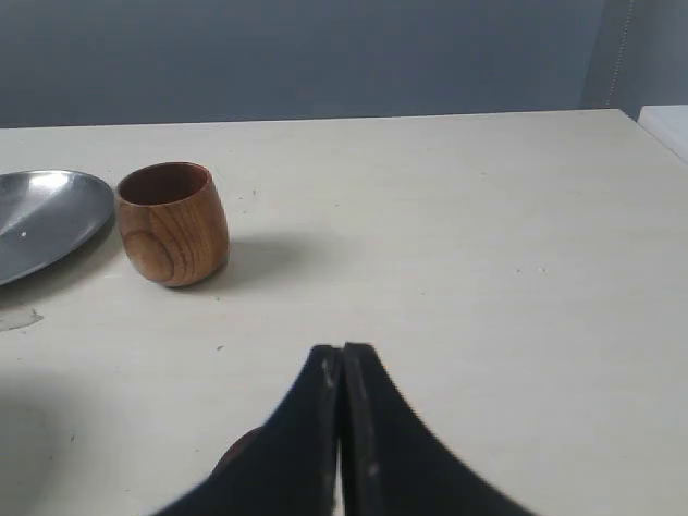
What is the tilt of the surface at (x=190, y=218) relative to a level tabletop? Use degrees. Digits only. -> 79
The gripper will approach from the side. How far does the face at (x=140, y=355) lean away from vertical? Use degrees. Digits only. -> 90
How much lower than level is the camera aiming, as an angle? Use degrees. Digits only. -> 37
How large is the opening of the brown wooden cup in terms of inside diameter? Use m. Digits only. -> 0.061
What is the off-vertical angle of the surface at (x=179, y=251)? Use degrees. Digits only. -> 2
